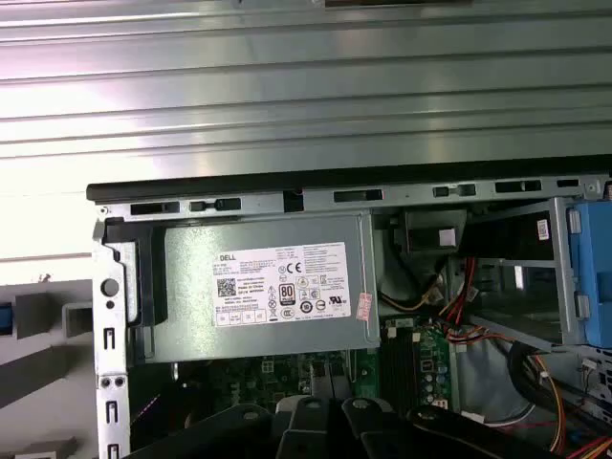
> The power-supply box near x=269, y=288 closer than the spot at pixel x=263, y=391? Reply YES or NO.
YES
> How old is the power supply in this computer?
Can't tell from the photo.
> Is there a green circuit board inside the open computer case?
Yes, a green circuit board is visible inside the case.
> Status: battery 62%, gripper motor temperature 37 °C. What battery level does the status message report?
The status message reports a battery level of 62%.
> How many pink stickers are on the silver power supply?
One pink sticker.
